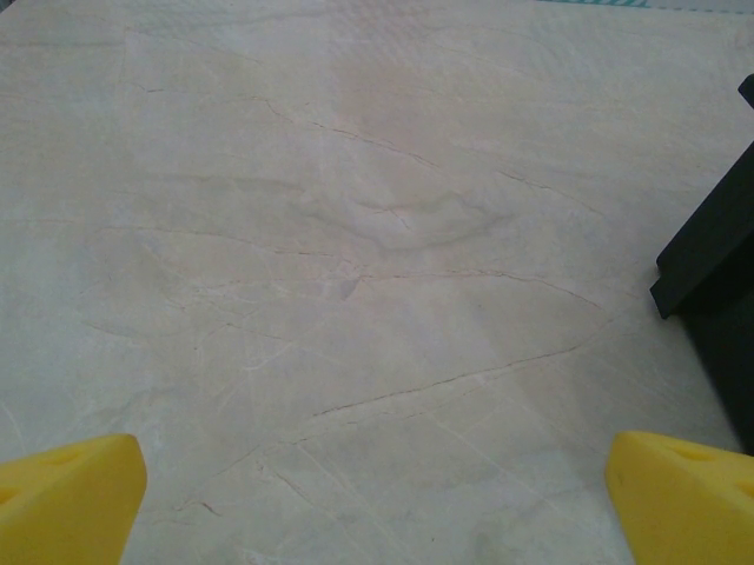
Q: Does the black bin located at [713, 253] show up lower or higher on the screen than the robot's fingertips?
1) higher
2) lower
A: 1
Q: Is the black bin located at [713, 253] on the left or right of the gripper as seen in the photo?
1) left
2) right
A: 2
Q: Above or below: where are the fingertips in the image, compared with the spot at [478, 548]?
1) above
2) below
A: 1
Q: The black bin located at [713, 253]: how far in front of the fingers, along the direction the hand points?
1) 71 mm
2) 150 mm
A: 1
